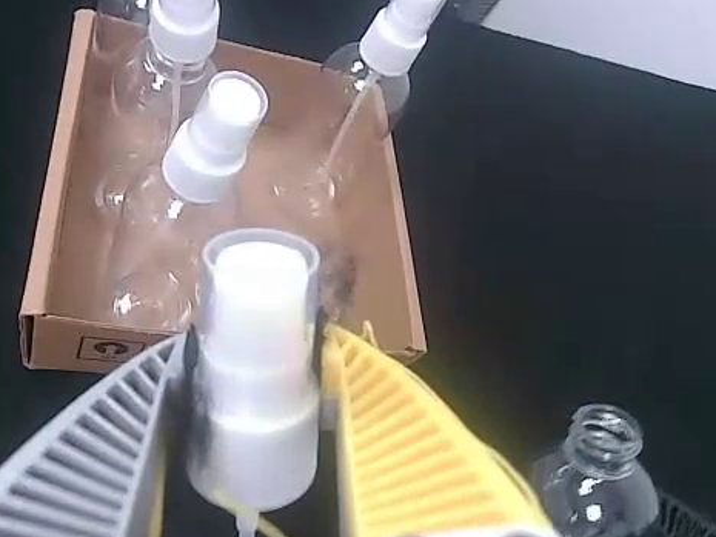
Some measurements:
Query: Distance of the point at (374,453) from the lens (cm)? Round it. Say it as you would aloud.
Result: ten centimetres
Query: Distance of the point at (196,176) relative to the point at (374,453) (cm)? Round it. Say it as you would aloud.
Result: fourteen centimetres
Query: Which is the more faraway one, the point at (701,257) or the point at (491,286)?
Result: the point at (701,257)
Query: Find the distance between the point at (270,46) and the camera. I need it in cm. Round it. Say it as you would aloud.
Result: forty-two centimetres
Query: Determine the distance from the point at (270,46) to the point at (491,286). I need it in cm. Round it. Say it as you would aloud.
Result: nineteen centimetres
